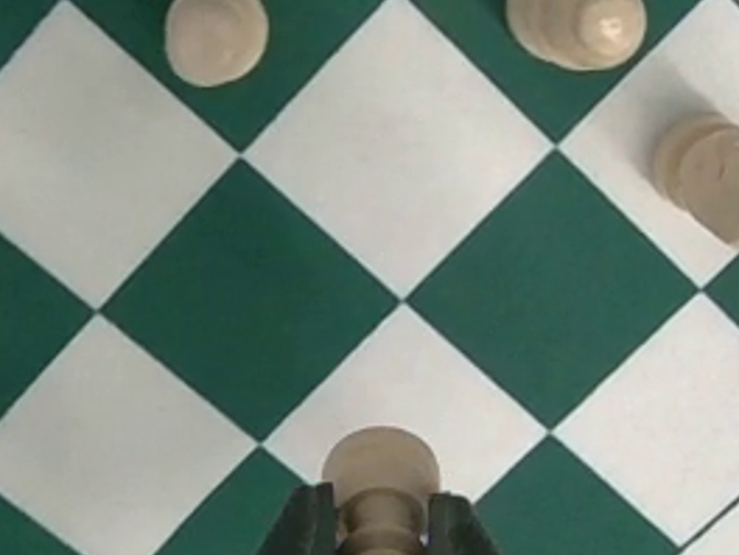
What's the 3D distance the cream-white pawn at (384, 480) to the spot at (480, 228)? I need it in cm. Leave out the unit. 7.6
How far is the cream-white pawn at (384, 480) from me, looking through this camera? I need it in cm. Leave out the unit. 14.0
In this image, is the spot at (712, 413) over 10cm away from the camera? yes
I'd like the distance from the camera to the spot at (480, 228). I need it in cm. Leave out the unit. 20.6
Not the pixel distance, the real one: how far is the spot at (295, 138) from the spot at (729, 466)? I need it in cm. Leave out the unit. 10.0
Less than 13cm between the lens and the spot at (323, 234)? no
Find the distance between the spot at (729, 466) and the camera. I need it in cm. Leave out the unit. 22.1
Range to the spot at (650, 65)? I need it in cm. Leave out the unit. 20.0
